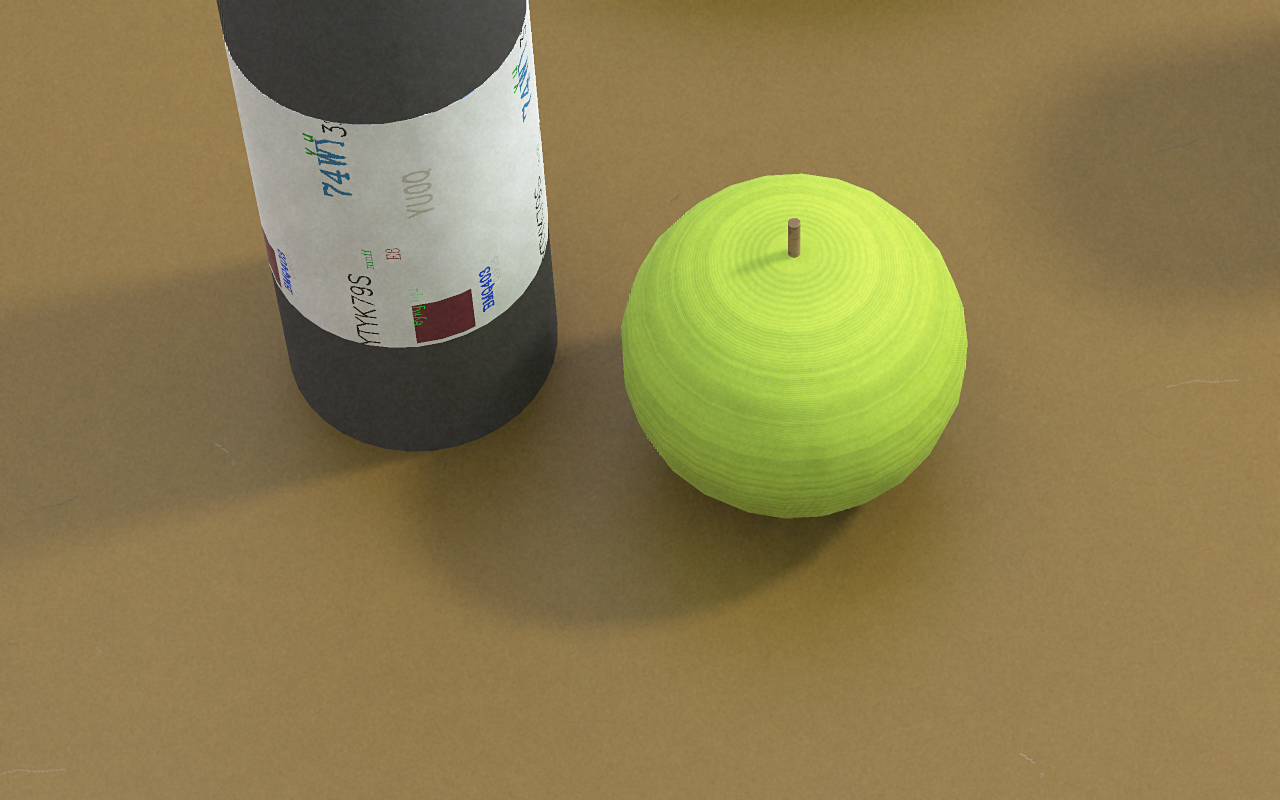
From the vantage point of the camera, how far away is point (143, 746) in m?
0.745

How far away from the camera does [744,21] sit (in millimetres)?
847

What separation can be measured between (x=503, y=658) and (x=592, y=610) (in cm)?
2.2

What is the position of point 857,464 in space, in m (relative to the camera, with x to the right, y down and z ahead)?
(0.044, 0.013, 0.731)

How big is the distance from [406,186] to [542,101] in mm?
136

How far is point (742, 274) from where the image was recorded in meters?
0.726

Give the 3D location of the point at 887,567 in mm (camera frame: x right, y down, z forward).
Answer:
(52, 35, 763)

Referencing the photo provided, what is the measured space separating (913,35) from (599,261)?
97 mm

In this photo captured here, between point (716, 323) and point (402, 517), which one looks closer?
point (716, 323)

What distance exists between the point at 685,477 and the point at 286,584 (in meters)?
0.089

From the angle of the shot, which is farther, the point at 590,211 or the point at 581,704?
the point at 590,211

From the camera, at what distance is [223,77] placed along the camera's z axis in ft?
2.765

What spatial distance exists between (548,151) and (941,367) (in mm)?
134

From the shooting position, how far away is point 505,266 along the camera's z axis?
0.742 m

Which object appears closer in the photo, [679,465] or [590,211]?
[679,465]

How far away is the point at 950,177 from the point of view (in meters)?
0.819

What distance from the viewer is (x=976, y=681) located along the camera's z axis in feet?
2.450

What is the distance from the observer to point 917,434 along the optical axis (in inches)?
28.94

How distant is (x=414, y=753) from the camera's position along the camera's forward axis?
742 millimetres

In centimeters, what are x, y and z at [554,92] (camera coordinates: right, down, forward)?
(-2.0, -7.1, 83.7)
